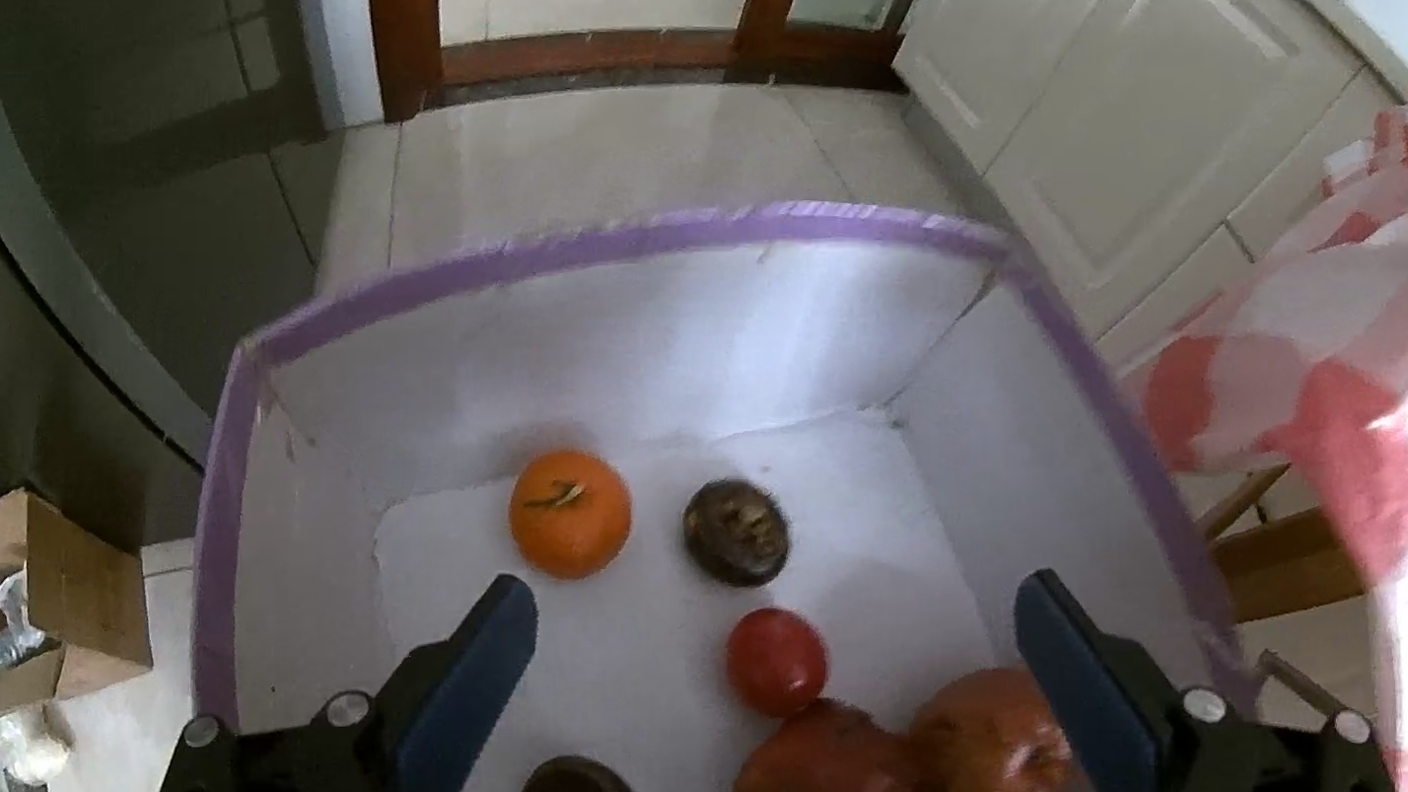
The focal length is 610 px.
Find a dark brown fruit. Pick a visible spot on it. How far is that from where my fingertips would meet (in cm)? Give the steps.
Where the fingertips would meet: at (776, 573), depth ≈ 13.1 cm
Dark brown fruit: at (733, 528), depth ≈ 21.5 cm
Forward = object depth - fingertip depth = 21.5 - 13.1 = 8.4 cm
Right of the fingertips ≈ -1.6 cm
Down from the fingertips ≈ 0.6 cm
Straight-line distance = √(forward² + right² + down²) = √(8.4² + (-1.6)² + 0.6²) = 8.6 cm
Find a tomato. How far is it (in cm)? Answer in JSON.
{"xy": [777, 661], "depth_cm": 19.2}
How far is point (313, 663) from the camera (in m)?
0.119
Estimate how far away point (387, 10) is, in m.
0.710
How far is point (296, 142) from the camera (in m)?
0.624
